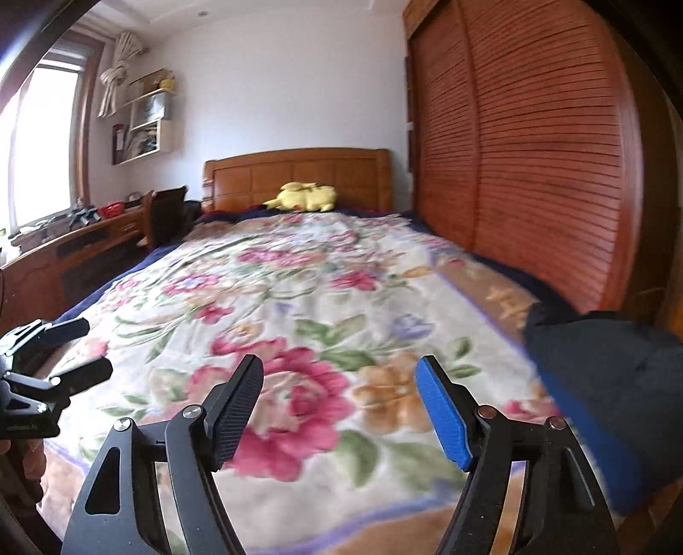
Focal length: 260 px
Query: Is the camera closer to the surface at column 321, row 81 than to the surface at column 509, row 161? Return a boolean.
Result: False
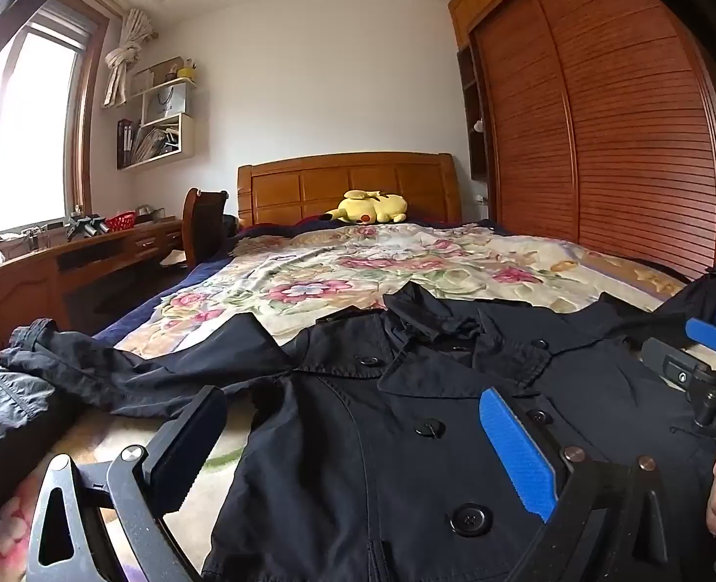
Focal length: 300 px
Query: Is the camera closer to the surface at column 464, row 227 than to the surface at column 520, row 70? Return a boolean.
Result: False
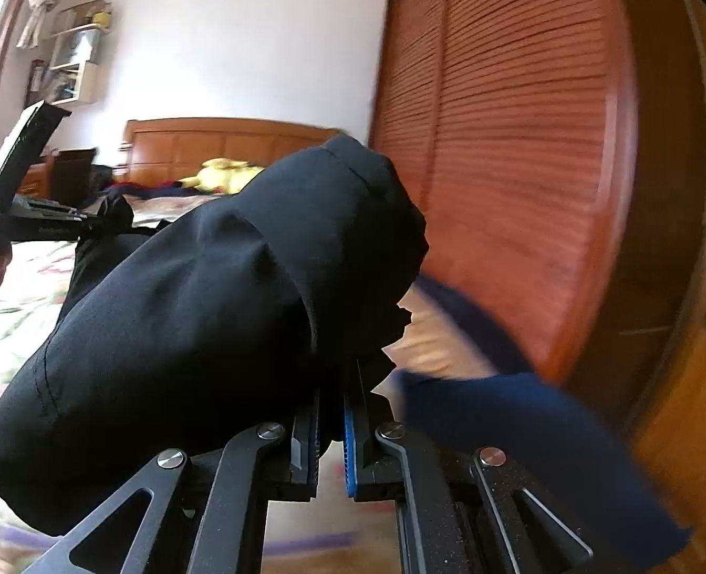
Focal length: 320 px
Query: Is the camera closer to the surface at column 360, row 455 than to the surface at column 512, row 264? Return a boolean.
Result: True
